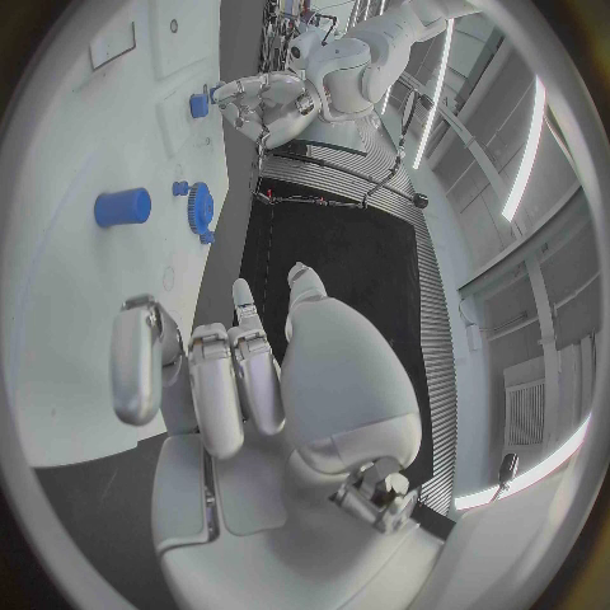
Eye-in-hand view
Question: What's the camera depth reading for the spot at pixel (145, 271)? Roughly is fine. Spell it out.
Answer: twelve centimetres

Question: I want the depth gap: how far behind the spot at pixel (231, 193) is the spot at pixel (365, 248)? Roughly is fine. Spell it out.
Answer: ninety-three centimetres

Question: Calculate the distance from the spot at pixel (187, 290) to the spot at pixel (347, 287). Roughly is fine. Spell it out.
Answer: one hundred fourteen centimetres

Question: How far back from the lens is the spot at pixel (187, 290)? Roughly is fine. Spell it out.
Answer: twenty-two centimetres

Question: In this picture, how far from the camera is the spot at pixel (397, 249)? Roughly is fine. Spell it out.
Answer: one hundred forty-four centimetres

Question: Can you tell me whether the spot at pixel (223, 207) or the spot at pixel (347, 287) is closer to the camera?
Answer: the spot at pixel (223, 207)

